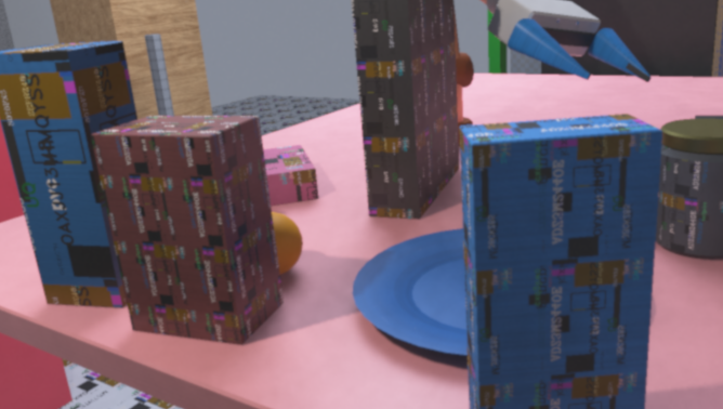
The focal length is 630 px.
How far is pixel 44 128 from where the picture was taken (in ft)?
1.656

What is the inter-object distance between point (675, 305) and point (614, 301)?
19.6 cm

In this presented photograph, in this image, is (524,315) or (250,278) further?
(250,278)

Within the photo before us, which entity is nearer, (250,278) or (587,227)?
(587,227)

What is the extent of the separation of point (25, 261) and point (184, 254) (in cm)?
29.8

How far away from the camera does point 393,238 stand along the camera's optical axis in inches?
25.22

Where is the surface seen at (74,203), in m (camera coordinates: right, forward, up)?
(-0.231, 0.522, 0.001)

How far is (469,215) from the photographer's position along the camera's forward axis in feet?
1.022

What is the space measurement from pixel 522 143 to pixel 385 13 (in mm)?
378

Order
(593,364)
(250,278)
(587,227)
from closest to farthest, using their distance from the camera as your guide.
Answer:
1. (587,227)
2. (593,364)
3. (250,278)

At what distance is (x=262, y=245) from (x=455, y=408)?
0.195 m

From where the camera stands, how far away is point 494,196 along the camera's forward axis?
0.292 meters

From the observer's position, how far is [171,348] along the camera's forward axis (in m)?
0.477

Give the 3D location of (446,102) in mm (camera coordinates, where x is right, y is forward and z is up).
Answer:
(105, 770, 126)

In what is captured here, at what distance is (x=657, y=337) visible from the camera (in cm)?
43.2

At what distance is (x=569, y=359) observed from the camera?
1.053 feet

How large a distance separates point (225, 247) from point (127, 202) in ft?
0.271

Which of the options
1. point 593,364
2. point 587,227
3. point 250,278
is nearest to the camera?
point 587,227

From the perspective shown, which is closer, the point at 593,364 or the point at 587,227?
the point at 587,227

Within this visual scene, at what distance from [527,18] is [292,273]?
1.181 feet

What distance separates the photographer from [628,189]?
29.1 centimetres

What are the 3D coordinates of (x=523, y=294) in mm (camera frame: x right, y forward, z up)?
(80, 309, -44)

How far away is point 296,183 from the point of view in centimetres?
76.7
